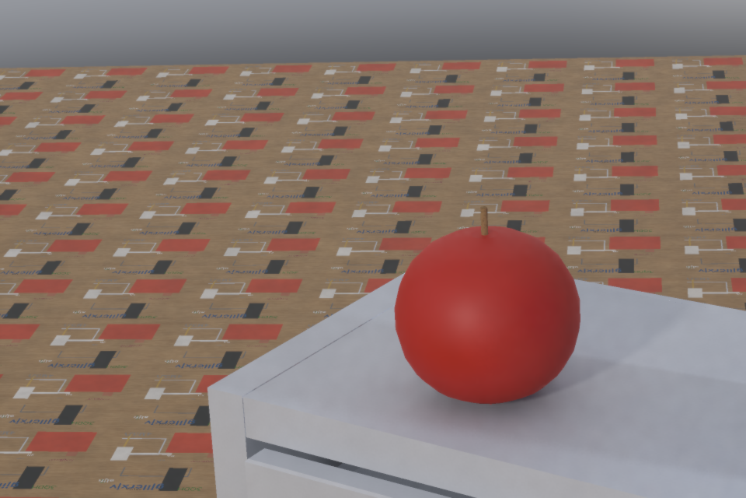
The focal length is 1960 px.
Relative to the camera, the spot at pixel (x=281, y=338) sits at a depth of 3.52 m.
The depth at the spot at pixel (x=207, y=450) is 3.11 m.
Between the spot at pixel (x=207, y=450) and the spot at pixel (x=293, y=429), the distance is 2.40 m.
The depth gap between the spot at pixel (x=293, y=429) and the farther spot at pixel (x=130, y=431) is 2.46 m.
